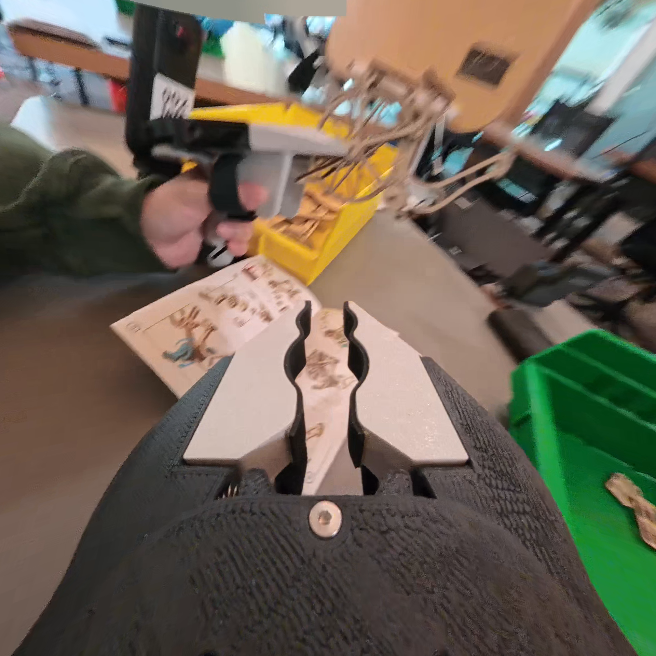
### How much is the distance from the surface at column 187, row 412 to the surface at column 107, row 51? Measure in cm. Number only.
67.7

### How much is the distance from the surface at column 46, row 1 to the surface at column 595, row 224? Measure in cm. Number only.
217.8

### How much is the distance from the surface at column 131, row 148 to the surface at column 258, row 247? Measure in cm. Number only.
12.6

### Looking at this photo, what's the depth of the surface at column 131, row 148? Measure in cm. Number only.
23.0

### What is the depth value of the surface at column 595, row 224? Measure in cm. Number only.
148.5

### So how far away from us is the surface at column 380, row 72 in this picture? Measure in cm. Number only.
16.8

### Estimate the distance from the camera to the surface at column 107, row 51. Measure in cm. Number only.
44.4

